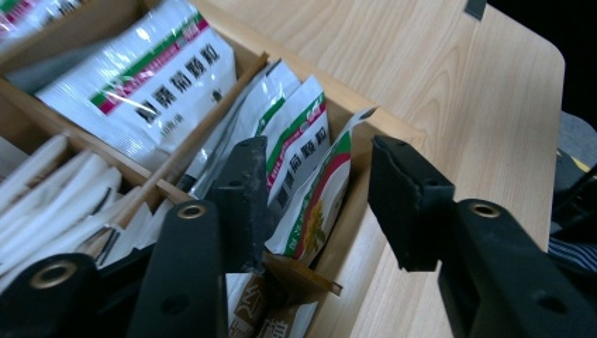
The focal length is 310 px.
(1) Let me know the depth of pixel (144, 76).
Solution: 115 millimeters
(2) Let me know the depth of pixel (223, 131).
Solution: 121 millimeters
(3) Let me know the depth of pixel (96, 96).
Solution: 105 millimeters
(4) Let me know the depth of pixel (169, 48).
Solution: 120 millimeters
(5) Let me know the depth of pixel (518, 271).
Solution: 52 millimeters
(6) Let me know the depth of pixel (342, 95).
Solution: 132 millimeters
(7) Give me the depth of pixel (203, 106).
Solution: 126 millimeters
